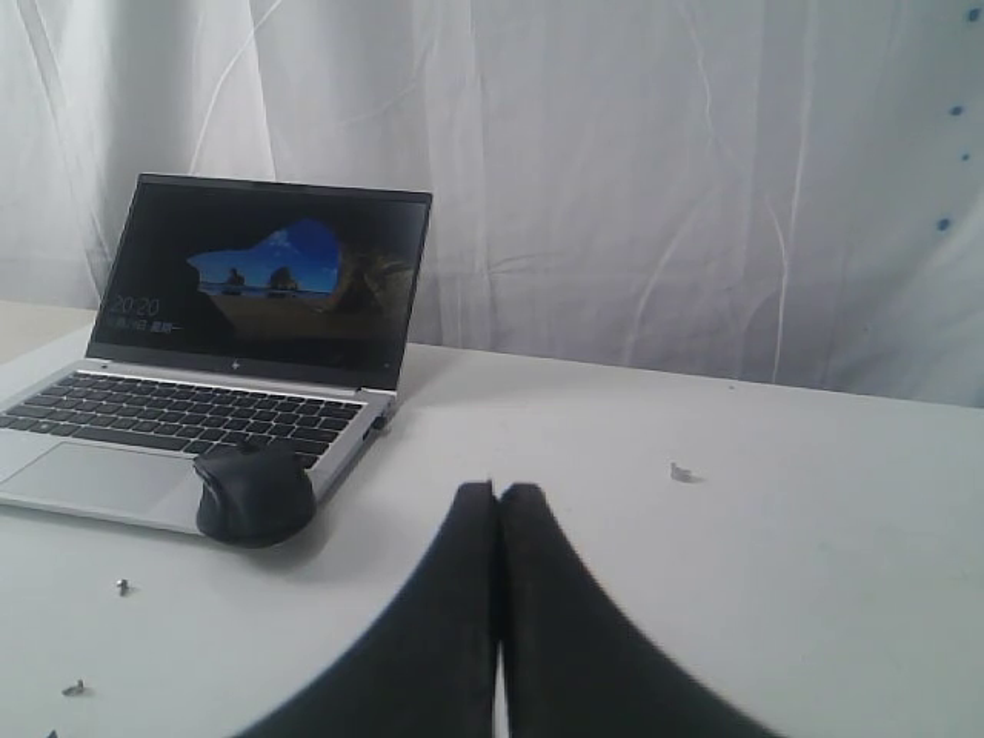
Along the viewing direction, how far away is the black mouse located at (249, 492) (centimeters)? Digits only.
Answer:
45.6
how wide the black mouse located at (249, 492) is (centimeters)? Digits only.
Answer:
6.8
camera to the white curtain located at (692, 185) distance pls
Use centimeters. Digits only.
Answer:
76.8
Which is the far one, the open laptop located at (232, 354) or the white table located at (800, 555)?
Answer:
open laptop
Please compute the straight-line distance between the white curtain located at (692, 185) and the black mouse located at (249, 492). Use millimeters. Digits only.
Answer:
529
